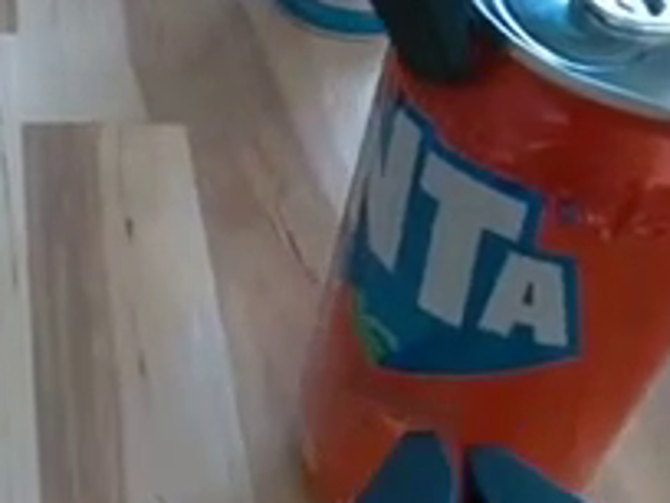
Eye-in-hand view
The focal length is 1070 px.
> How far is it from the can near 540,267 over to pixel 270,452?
10.3 cm.
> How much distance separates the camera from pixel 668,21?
15.2 cm.
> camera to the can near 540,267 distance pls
15.3 cm.
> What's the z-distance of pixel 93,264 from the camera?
26.5 cm.
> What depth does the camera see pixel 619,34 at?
14.8 cm.
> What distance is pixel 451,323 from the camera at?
16.5 cm.
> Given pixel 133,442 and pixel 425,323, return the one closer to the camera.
Pixel 425,323.
